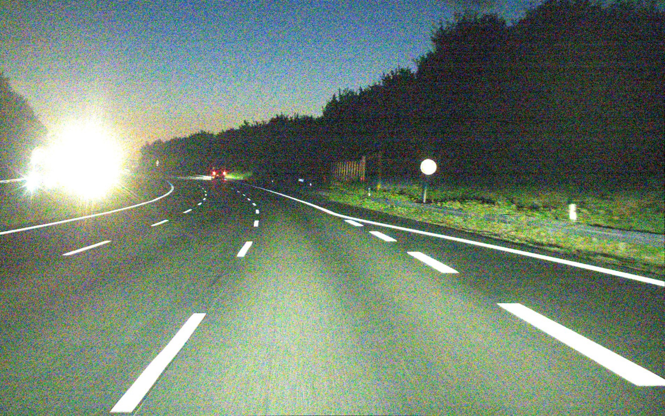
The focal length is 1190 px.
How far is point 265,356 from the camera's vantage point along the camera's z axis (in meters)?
10.6

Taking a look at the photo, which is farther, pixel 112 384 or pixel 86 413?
pixel 112 384

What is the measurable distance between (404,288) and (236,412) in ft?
31.0

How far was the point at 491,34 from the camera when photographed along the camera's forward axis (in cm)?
6704

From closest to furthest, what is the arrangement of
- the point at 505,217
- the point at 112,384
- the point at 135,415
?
the point at 135,415 < the point at 112,384 < the point at 505,217

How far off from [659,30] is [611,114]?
3.87 metres

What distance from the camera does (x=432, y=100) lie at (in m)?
68.1

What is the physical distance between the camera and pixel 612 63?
41784mm

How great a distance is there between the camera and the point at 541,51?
54236mm

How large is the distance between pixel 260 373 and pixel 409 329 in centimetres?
317

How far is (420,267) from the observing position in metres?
21.8

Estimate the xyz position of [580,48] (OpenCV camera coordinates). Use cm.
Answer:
(930, -573, 4415)

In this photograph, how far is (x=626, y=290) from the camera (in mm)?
16957

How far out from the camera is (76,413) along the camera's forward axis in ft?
25.8

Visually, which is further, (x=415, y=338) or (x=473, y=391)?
(x=415, y=338)

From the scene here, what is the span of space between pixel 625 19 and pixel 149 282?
3031cm

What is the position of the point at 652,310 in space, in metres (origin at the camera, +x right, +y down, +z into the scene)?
(3.93, 1.29, 14.50)

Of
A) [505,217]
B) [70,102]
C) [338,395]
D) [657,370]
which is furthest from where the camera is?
[70,102]

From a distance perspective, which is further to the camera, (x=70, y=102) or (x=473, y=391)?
(x=70, y=102)

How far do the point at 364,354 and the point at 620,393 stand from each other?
2.70 metres

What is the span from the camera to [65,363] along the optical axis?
1005 centimetres

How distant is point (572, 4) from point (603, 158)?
17.5 metres

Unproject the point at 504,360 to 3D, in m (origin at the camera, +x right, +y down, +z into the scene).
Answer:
(1.51, 1.34, 10.28)
